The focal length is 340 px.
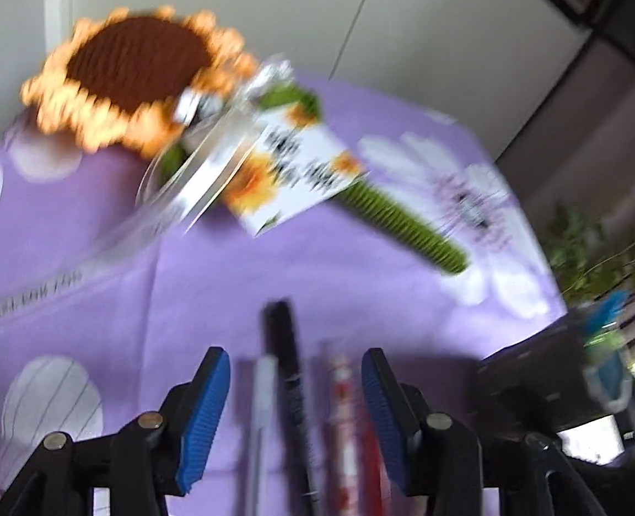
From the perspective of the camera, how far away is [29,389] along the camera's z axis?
0.382ft

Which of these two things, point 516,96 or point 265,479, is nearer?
point 265,479

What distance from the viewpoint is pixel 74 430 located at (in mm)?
117

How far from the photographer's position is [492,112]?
70.7 centimetres

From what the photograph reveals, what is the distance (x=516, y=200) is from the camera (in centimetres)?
82.8

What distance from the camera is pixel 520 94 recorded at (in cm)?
65.7

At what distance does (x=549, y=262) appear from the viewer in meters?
0.487

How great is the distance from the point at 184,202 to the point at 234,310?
0.066 metres

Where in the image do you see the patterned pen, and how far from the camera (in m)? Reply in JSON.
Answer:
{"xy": [344, 462], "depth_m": 0.151}

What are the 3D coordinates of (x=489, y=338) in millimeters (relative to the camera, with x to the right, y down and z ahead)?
(139, 63, 242)

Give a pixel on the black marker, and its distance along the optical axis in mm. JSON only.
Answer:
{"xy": [295, 407], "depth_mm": 161}

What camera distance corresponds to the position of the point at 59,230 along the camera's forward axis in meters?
0.172

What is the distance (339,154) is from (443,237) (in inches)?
4.10

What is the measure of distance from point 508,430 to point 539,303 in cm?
18.5

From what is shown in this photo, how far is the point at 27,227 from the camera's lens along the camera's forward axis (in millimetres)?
164

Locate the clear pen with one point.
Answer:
(256,440)

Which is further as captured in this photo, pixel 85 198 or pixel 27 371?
pixel 85 198

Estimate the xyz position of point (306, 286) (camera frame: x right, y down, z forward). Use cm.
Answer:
(-0.7, 1.8, 21.3)

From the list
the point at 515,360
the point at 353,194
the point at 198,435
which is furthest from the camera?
the point at 353,194
